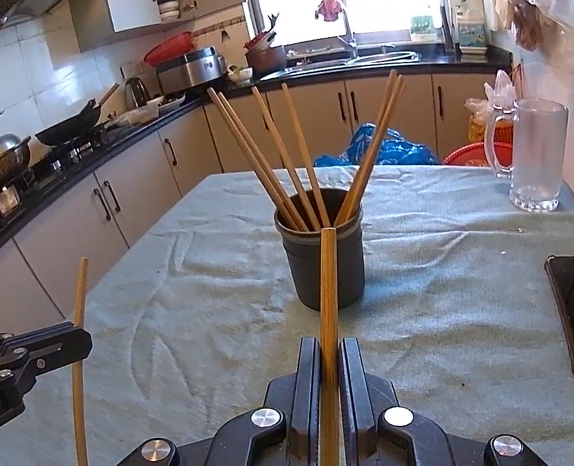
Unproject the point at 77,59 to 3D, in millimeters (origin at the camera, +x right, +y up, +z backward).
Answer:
(-1127, 927, -1463)

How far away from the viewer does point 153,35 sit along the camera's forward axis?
193.5 centimetres

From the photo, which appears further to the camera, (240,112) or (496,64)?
(240,112)

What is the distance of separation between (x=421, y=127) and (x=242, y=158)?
892 mm

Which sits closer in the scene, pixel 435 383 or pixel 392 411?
pixel 392 411

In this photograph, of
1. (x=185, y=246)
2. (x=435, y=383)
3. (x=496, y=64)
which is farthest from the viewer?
(x=496, y=64)

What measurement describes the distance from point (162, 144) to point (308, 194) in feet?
4.139

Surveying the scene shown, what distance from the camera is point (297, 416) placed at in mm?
80

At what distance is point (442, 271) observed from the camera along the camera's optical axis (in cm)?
36.0

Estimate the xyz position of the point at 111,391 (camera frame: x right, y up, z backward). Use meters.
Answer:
(-0.192, -0.163, -0.315)

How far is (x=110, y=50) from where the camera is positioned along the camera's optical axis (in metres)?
1.653

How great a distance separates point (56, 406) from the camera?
0.304 m

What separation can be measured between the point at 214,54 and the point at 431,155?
136.4 centimetres

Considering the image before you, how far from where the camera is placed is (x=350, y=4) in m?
1.685

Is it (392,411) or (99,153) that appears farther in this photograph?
(99,153)

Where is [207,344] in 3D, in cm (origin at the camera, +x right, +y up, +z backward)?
(-8.4, -11.4, -34.9)

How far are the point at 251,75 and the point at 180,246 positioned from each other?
1485 mm

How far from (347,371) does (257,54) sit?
1944mm

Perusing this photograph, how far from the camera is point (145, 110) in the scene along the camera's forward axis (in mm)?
1447

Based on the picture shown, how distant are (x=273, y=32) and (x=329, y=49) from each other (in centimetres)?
35.6

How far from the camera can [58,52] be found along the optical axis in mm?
1345

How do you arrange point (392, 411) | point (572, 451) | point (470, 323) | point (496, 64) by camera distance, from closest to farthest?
point (392, 411) → point (572, 451) → point (470, 323) → point (496, 64)

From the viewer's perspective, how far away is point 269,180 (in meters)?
0.328
